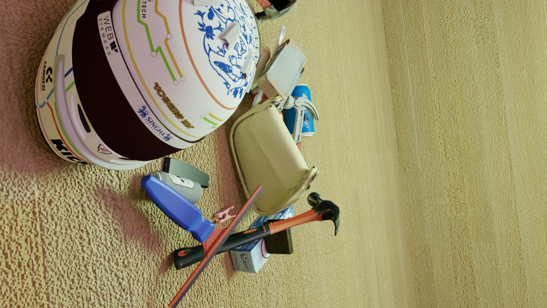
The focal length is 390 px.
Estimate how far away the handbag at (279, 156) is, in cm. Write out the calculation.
Opposite edges: (245, 112), (293, 203)
Physical span parallel to the image plane ≈ 22.7 cm
Apparent span = √((293 - 245)² + (203 - 112)²) = 103 px
Depth = focal length · physical span / apparent span = 390 · 22.7 / 103 = 86.0 cm
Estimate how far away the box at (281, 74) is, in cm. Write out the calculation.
Opposite edges: (300, 48), (267, 97)
Physical span parallel to the image plane ≈ 14.2 cm
Apparent span = √((300 - 267)² + (97 - 48)²) = 59 px
Depth = focal length · physical span / apparent span = 390 · 14.2 / 59 = 93.9 cm
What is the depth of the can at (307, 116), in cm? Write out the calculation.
Opposite edges: (297, 85), (303, 137)
Physical span parallel to the image plane ≈ 15.0 cm
Apparent span = √((303 - 297)² + (137 - 85)²) = 52 px
Depth = focal length · physical span / apparent span = 390 · 15.0 / 52 = 112.5 cm
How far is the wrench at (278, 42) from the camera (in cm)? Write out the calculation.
Opposite edges: (280, 26), (259, 102)
Physical span parallel to the image plane ≈ 19.3 cm
Apparent span = √((280 - 259)² + (102 - 26)²) = 79 px
Depth = focal length · physical span / apparent span = 390 · 19.3 / 79 = 95.3 cm
